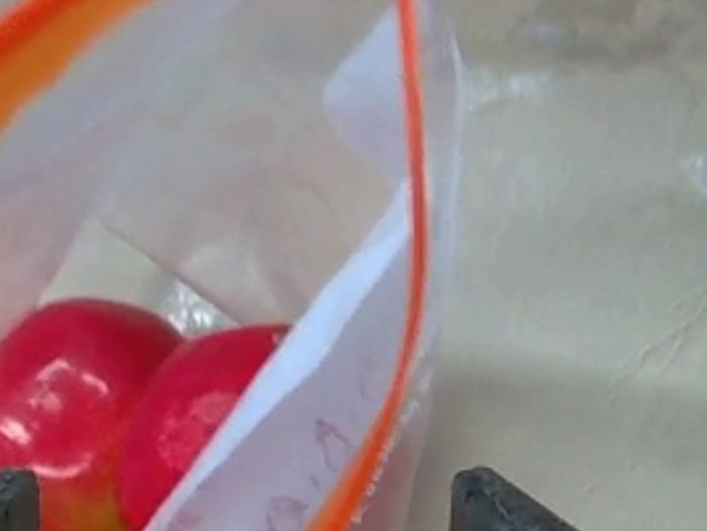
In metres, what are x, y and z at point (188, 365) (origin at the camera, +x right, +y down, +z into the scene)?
(-0.042, 0.025, 0.259)

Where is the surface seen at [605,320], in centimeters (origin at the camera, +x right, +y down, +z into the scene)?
(6.9, 1.6, 29.4)

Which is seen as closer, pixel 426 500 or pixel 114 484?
pixel 114 484

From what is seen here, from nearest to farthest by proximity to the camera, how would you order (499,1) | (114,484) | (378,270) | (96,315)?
1. (378,270)
2. (114,484)
3. (96,315)
4. (499,1)

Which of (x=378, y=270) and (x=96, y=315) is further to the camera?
(x=96, y=315)

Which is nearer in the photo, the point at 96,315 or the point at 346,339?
the point at 346,339

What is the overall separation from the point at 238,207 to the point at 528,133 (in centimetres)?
10.0

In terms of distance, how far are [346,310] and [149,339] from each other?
12.8 centimetres

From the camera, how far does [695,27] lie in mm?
303

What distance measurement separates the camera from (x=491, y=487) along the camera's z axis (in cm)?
13.5

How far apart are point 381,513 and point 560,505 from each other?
0.053m

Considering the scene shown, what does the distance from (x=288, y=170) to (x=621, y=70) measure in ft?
0.356

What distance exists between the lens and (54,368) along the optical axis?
283mm

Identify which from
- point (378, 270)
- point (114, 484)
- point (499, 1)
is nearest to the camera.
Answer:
point (378, 270)

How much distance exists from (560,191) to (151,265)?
14.6 centimetres

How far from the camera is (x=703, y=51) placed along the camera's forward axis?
30.0 cm

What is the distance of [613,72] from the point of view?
0.310 meters

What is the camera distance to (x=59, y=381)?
281mm

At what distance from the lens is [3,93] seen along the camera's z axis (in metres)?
0.119

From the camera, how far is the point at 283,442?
18.4 cm

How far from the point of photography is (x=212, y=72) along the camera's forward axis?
375mm

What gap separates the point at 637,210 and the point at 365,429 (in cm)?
14.0

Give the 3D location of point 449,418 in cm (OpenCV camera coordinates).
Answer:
(2.8, 4.5, 30.7)
